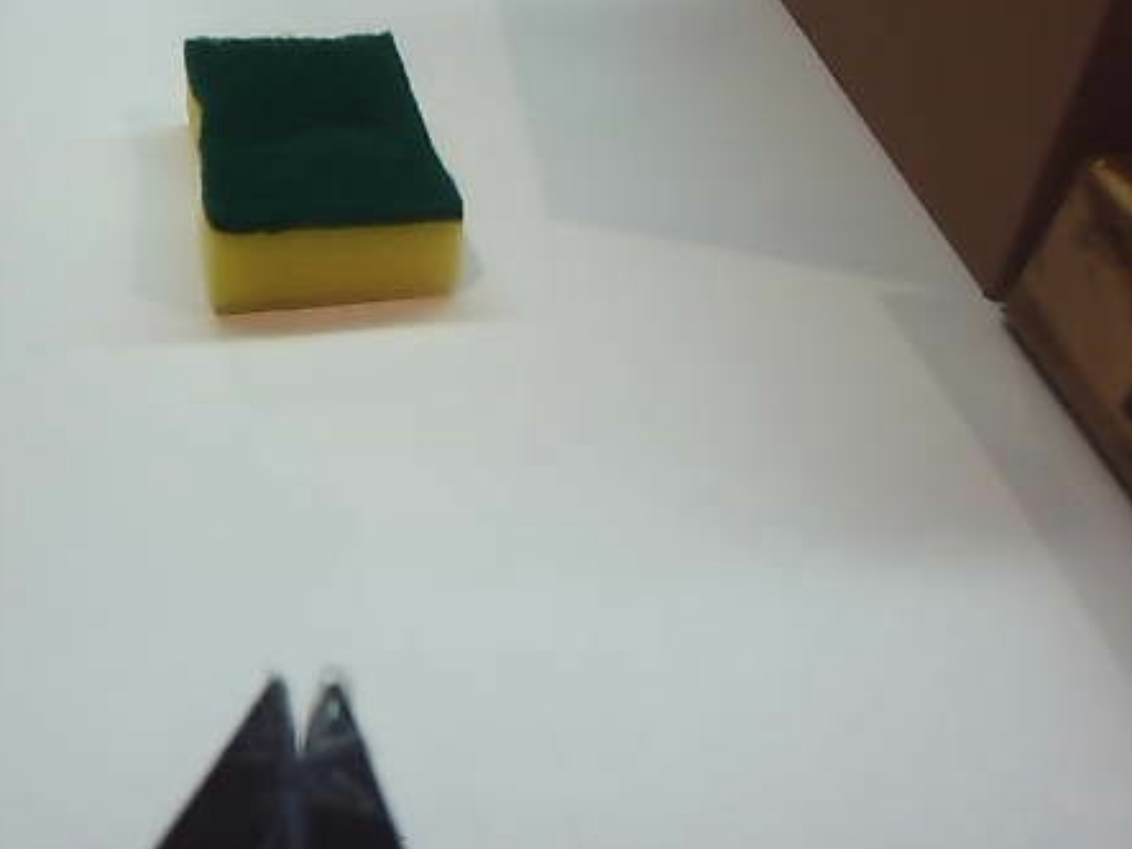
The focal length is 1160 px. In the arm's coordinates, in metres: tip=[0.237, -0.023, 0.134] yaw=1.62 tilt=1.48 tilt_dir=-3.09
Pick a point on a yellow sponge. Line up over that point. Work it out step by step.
Yellow sponge: pixel (323, 172)
Going straight down, the gripper lands: below the picture
Gap right in the picture ~ -0.018 m
Gap up in the picture ~ 0.222 m
Picture right, in the arm's axes = (cos(yaw), sin(yaw)) = (cos(1.62), sin(1.62)) = (-0.049, 0.999)
Picture up, in the arm's axes = (-sin(yaw), cos(yaw)) = (-0.999, -0.049)
Move = gap right * picture right + gap up * picture up = -0.018 * (-0.049, 0.999) + 0.222 * (-0.999, -0.049) = (-0.221, -0.029) m
New position = tip + move = (0.237, -0.023) + (-0.221, -0.029) = (0.016, -0.052) m
Distance to move = sqrt((-0.221)**2 + (-0.029)**2) = 0.223 m
Lined up before moving (within 0.02 m)? 0.223 >= 0.02, so no
